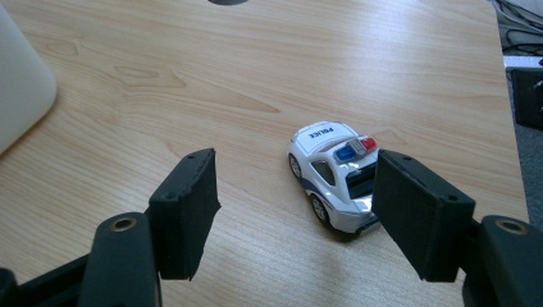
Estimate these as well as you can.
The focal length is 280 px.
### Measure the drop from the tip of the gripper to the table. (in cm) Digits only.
4.5

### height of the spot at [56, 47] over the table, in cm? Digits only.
0.0

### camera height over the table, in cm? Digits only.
14.3

